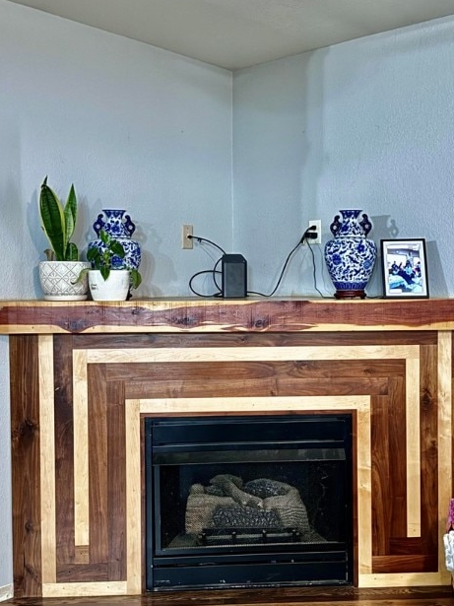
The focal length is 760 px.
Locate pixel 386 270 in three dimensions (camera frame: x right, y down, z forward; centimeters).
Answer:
(58, -12, 274)

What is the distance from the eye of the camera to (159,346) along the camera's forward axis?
258cm

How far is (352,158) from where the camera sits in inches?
118

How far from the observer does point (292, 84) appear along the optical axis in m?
3.17

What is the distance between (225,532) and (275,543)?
180 mm

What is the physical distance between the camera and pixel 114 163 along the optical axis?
2.93 metres

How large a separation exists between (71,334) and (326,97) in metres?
1.42

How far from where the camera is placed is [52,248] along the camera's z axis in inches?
103

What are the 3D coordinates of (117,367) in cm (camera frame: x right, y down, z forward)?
(-37, 22, 258)

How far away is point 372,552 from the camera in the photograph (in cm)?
260

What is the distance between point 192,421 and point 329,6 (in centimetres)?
149

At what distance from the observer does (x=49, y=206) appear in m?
2.53

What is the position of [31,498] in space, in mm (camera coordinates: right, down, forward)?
(-666, 663, 2582)

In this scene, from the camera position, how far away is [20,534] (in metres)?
2.58

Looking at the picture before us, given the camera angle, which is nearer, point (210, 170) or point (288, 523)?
point (288, 523)

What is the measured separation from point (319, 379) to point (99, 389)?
751 millimetres

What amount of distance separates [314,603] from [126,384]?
0.96 meters

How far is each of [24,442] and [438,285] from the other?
1574 millimetres

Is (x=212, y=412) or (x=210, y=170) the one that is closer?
(x=212, y=412)

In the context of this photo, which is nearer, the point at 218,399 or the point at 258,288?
the point at 218,399

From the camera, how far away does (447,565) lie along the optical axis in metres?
2.24
